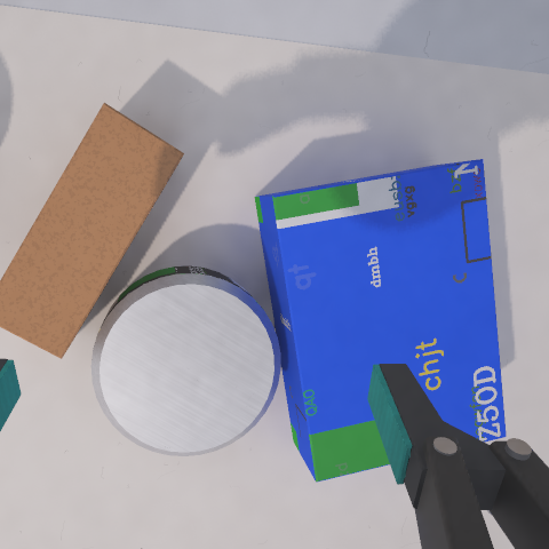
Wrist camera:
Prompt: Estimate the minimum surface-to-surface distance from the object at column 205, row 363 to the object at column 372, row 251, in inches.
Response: 0.2

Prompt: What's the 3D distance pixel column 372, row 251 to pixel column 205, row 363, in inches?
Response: 3.5

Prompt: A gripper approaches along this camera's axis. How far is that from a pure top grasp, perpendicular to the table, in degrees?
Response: 15

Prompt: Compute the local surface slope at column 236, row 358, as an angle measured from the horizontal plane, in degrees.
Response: 0

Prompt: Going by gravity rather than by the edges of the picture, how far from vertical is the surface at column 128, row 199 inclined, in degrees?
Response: 90

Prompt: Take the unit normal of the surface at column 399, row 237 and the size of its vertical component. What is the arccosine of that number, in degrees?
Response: 0

